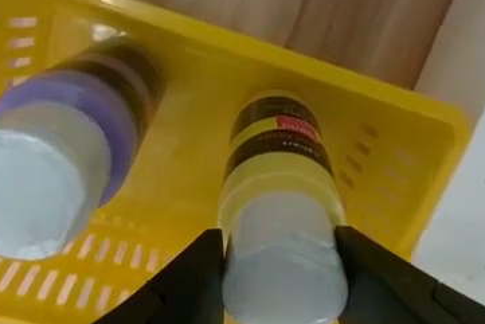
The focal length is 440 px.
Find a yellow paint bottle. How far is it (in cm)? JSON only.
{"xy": [282, 210], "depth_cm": 9.6}
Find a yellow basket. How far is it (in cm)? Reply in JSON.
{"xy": [2, 16], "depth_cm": 13.5}
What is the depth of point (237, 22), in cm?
16.3
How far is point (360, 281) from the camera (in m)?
0.082
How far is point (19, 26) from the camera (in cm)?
14.5
